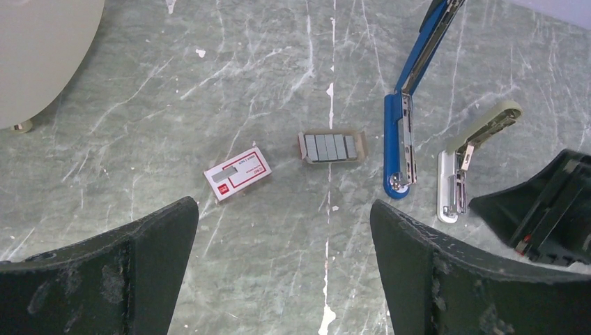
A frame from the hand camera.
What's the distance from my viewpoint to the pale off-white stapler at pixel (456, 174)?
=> Around 411 millimeters.
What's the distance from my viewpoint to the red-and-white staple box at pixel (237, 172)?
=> Around 341 millimeters.
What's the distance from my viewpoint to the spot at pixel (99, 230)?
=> Around 303 millimeters.
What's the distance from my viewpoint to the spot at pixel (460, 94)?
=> Around 492 millimeters.
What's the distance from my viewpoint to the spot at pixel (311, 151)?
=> Around 383 millimeters.
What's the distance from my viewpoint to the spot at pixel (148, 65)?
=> Around 360 millimeters.
